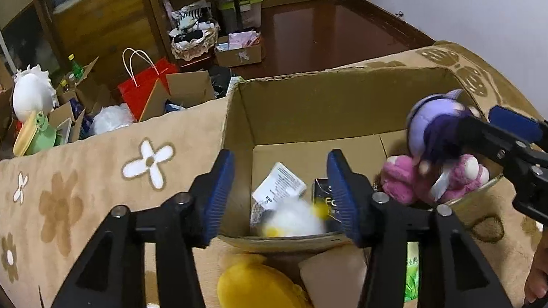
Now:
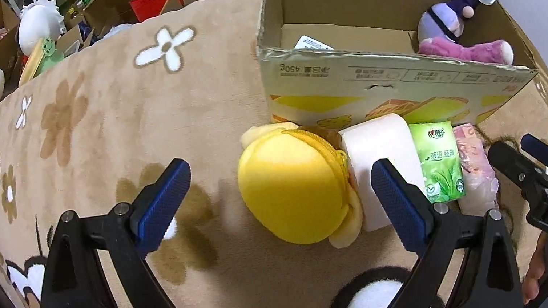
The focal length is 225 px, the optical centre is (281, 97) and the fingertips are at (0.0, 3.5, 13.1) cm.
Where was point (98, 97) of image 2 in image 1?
[92, 201]
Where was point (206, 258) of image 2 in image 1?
out of view
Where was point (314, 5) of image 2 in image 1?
[281, 130]
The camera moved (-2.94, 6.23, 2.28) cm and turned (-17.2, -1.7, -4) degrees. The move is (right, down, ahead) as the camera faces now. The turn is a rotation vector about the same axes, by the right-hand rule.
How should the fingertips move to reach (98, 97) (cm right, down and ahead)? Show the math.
Same point in image 1: (92, 201)
Lens distortion: too large to triangulate
Depth ≈ 22.7 cm
Right of the camera ≈ -24.6 cm
Down from the camera ≈ 0.1 cm
Offset = (right, down, depth) - fingertips = (-24.6, 0.1, 22.7) - (0.0, 3.5, 13.1) = (-24.6, -3.4, 9.6) cm
Between the fingers? no
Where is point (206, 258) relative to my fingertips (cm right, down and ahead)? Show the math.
Same point in image 1: out of view, so can't triangulate
Depth ≈ 14.5 cm
Right of the camera ≈ -6.3 cm
Down from the camera ≈ 13.5 cm
Offset = (right, down, depth) - fingertips = (-6.3, 13.5, 14.5) - (0.0, 3.5, 13.1) = (-6.3, 10.0, 1.4) cm
Between the fingers? no
